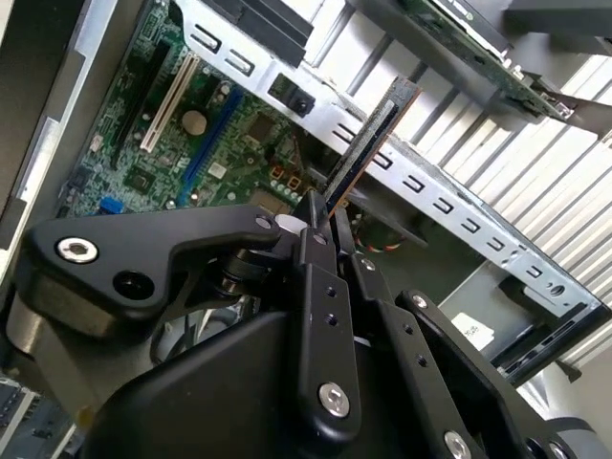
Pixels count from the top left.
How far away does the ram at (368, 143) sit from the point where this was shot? roughly 13.6 cm
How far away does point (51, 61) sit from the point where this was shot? roughly 14.7 cm
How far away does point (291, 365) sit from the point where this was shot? roughly 7.0 cm
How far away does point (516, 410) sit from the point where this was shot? roughly 8.4 cm
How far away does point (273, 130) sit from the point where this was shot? roughly 32.7 cm
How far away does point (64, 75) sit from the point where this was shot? roughly 15.2 cm
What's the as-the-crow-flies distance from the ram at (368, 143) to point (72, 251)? roughly 10.1 cm
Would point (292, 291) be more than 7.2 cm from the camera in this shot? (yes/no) yes
